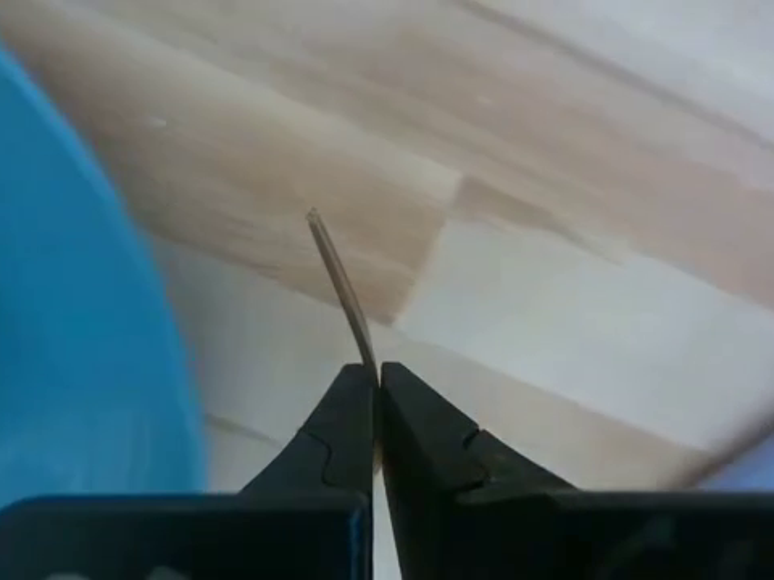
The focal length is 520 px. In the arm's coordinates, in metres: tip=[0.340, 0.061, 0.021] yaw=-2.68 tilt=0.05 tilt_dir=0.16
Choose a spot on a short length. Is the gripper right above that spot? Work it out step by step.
Short length: pixel (334, 265)
Going straight down, the gripper lands at: (367, 319)
Offset right in the picture ≈ -0.009 m
Offset up in the picture ≈ 0.016 m
Picture right, in the arm's axes = (cos(yaw), sin(yaw)) = (cos(-2.68), sin(-2.68)) = (-0.895, -0.445)
Picture up, in the arm's axes = (-sin(yaw), cos(yaw)) = (0.445, -0.895)
Move = offset right · picture right + offset up · picture up = -0.009 · (-0.895, -0.445) + 0.016 · (0.445, -0.895) = (0.015, -0.010) m
Target = tip + move = (0.340, 0.061) + (0.015, -0.010) = (0.355, 0.051) m
Length of the move = √(0.015² + (-0.010)²) = 0.018 m
Lined up (within 0.02 m)? 0.018 < 0.02, so yes
